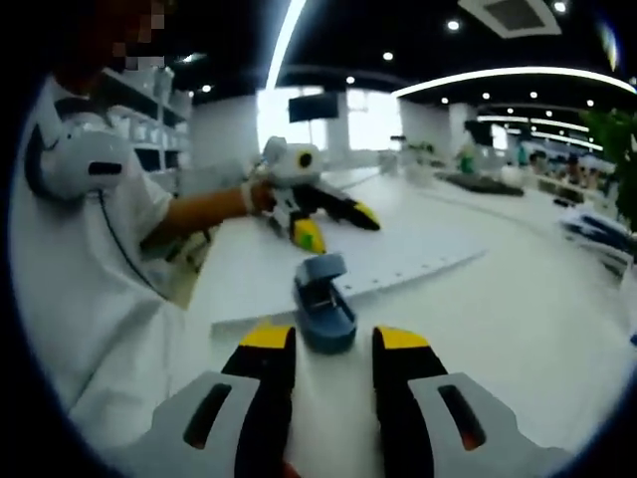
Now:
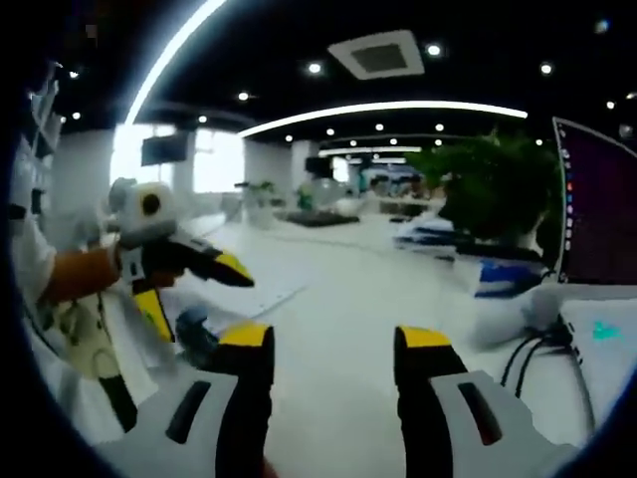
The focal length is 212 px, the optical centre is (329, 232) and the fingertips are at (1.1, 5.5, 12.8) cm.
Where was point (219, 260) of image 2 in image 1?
[356, 208]
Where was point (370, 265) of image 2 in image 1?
[529, 247]
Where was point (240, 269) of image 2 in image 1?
[373, 218]
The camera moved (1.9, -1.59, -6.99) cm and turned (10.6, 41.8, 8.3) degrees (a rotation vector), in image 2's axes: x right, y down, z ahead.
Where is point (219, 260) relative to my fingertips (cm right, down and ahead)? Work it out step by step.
In image 1: (356, 208)
Lens distortion: too large to triangulate
Depth by eye ≈ 18.5 cm
Right of the camera ≈ -10.7 cm
Down from the camera ≈ 2.8 cm
Offset = (right, down, depth) − fingertips = (-10.7, 2.8, 18.5) − (1.1, 5.5, 12.8) = (-11.8, -2.7, 5.7) cm
If I closed now, would that point be between the fingertips? no
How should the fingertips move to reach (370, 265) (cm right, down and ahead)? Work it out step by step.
In image 1: (529, 247)
Lens distortion: too large to triangulate
Depth by eye ≈ 38.0 cm
Right of the camera ≈ 7.5 cm
Down from the camera ≈ 6.0 cm
Offset = (right, down, depth) − fingertips = (7.5, 6.0, 38.0) − (1.1, 5.5, 12.8) = (6.4, 0.5, 25.2) cm
If I closed now, would that point be between the fingertips? no
